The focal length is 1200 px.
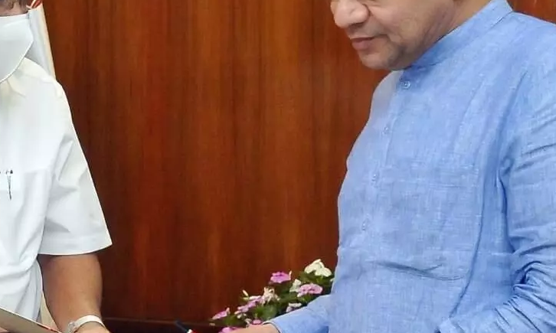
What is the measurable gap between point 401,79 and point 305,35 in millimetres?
1498

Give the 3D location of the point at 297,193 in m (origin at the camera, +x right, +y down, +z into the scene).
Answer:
(0.05, 0.07, 3.21)

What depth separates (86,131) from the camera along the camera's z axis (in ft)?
11.0

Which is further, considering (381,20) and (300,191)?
(300,191)

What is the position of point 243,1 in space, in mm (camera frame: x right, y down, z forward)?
(-92, -445, 3224)

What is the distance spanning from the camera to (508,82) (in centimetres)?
154

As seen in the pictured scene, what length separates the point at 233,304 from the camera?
129 inches

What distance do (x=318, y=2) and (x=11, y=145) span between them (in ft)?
3.95

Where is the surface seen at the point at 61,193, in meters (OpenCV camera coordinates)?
(-0.41, 0.05, 2.27)

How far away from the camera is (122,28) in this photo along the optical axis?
3.32m

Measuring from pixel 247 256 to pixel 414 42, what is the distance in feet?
5.57

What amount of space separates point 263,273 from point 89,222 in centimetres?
101

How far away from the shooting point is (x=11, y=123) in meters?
2.21

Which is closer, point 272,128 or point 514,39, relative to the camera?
point 514,39

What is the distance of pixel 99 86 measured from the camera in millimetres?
3343

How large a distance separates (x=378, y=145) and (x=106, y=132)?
1.78 metres

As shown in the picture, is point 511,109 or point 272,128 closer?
point 511,109

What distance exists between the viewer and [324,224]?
3192mm

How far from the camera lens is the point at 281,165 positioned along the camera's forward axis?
10.6 ft

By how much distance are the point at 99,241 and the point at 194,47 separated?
1.08 m

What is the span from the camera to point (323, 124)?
125 inches
